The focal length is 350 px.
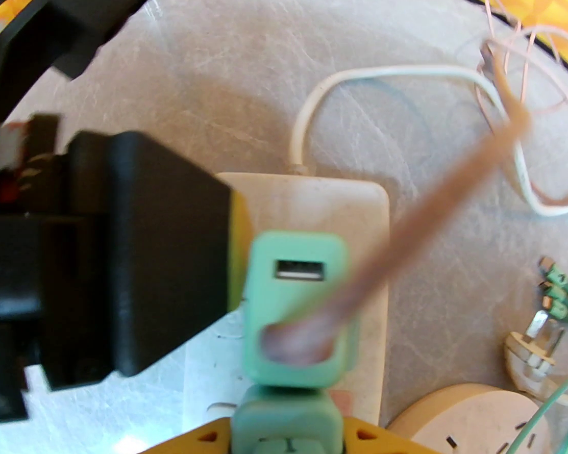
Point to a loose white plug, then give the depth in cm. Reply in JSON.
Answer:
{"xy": [534, 354], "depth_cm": 11.9}

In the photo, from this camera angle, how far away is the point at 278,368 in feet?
0.26

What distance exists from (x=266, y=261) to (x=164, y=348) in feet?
0.11

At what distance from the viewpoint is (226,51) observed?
20.5 cm

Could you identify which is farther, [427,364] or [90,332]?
[427,364]

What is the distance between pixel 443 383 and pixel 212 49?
0.24 m

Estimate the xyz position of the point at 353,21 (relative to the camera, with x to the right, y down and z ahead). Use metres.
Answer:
(0.052, -0.153, 0.214)

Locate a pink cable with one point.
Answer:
[432, 198]

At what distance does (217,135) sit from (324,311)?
133 mm

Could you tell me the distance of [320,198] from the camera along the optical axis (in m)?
0.14

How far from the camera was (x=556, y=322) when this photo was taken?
0.15 metres

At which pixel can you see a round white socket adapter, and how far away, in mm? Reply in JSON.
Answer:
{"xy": [469, 437], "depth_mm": 108}

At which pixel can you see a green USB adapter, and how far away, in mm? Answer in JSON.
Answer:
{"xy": [299, 300], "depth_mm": 84}

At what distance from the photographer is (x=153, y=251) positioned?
7.7cm

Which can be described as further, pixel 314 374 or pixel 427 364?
pixel 427 364

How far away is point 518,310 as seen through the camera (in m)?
0.15

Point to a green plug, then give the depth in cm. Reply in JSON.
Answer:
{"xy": [286, 426], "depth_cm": 6.8}

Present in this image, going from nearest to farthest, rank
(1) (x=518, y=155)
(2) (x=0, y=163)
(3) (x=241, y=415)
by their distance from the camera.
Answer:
1. (2) (x=0, y=163)
2. (3) (x=241, y=415)
3. (1) (x=518, y=155)

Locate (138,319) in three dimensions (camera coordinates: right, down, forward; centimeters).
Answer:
(-3.4, 2.1, 7.4)

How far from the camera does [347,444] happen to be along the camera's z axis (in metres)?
0.07

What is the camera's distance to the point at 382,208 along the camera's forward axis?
13.6 centimetres

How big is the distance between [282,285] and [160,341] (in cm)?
3.4
